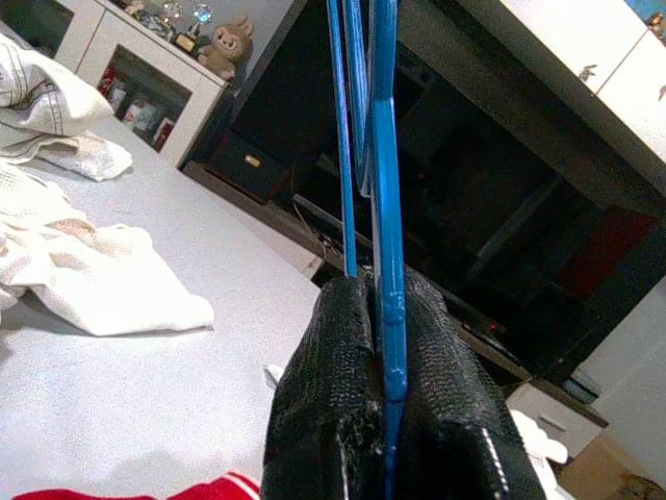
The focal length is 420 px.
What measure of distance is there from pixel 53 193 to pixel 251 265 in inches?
12.72

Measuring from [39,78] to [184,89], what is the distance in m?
0.851

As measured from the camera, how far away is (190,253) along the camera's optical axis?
53.7 cm

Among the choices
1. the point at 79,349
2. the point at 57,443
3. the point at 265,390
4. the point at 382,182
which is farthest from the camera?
the point at 265,390

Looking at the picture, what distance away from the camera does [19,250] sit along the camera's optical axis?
26.7 cm

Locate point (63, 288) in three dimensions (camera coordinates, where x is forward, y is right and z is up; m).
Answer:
(0.297, -0.191, -0.029)

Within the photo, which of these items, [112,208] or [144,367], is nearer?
[144,367]

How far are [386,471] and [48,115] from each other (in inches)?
20.85

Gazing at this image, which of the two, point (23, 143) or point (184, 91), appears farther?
point (184, 91)

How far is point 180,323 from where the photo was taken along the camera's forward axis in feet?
1.240

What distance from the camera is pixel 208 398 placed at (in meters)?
0.325

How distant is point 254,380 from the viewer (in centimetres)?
38.3

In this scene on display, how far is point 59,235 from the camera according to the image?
0.308 meters

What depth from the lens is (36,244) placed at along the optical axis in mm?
287

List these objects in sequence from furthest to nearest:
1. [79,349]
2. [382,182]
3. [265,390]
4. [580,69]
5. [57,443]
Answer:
[580,69] → [265,390] → [79,349] → [57,443] → [382,182]

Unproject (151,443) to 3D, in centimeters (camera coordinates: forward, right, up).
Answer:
(25.8, -11.2, -12.2)

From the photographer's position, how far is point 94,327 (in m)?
0.306

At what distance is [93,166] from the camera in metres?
0.543

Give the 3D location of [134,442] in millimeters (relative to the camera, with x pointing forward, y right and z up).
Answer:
(252, -119, -118)

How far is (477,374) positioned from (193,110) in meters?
1.320

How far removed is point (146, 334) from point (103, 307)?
4.2 cm

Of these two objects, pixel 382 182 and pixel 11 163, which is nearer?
pixel 382 182

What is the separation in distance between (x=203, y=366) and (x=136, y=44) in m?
1.138
